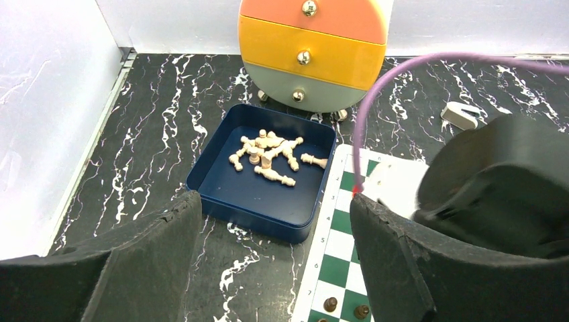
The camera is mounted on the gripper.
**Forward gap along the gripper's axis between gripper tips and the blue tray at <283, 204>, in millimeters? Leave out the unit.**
153

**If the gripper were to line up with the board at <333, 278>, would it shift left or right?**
right

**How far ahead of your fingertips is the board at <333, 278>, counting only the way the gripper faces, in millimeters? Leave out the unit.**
46

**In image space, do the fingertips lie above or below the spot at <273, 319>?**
above

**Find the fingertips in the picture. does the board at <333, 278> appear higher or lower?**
lower

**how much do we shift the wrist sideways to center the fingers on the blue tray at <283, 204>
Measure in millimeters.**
right: 9

